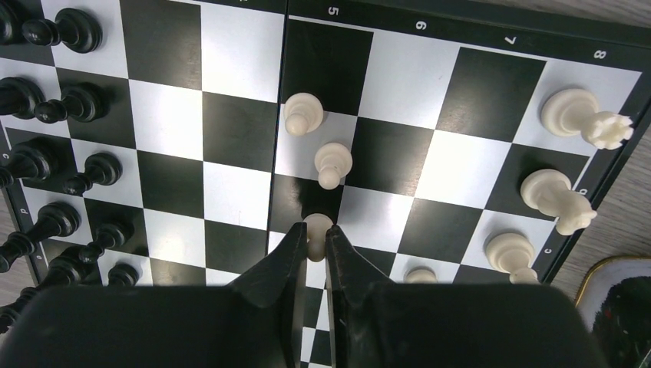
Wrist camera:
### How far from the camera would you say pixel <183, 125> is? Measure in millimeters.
About 143 millimeters from the camera.

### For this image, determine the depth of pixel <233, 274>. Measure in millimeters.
About 179 millimeters from the camera.

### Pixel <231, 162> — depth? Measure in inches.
5.9 inches, roughly.

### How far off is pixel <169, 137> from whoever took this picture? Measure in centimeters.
Somewhere near 14.6 centimeters.

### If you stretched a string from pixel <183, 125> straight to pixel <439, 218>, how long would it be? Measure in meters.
That's roughly 0.121 meters.

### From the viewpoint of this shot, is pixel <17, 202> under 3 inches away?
No

